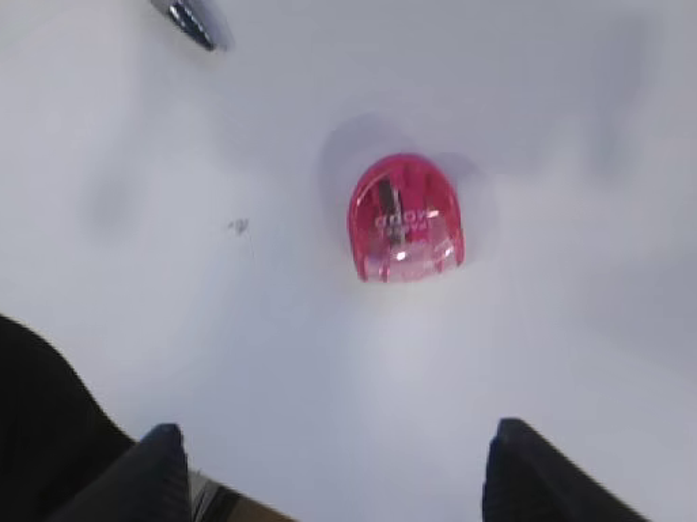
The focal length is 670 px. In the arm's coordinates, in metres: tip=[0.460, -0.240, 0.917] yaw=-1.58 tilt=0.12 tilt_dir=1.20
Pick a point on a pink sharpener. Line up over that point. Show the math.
Pink sharpener: pixel (404, 219)
Where the gripper would land: (362, 259)
Gap right in the picture ~ 0.014 m
Gap up in the picture ~ 0.013 m
Picture right, in the arm's axes = (cos(yaw), sin(yaw)) = (cos(-1.58), sin(-1.58)) = (-0.009, -1.000)
Picture up, in the arm's axes = (-sin(yaw), cos(yaw)) = (1.000, -0.009)
Move = gap right * picture right + gap up * picture up = 0.014 * (-0.009, -1.000) + 0.013 * (1.000, -0.009) = (0.013, -0.014) m
Goal = tip + move = (0.460, -0.240) + (0.013, -0.014) = (0.473, -0.254) m
Distance to move = sqrt(0.013**2 + (-0.014)**2) = 0.019 m
Lined up before the move (within 0.02 m)? 0.019 < 0.02, so yes
